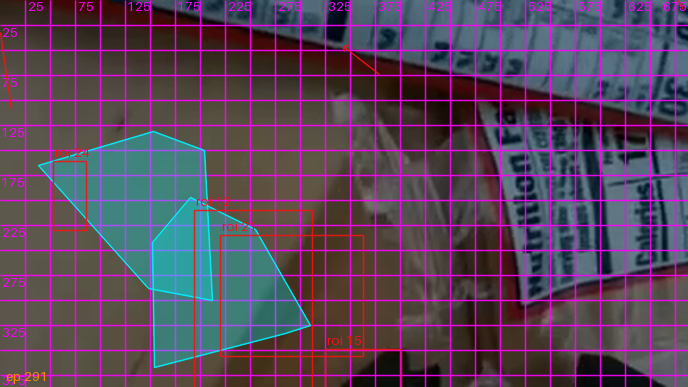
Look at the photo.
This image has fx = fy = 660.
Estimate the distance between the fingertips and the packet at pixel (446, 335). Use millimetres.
13 mm
